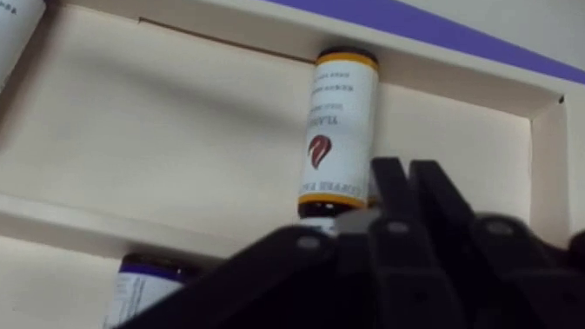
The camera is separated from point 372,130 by 24.4 centimeters.
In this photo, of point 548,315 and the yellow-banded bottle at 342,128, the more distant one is the yellow-banded bottle at 342,128.
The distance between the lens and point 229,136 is 23.2 centimeters.
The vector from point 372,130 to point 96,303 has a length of 11.6 centimeters.
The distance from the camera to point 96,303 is 20.6 centimeters.
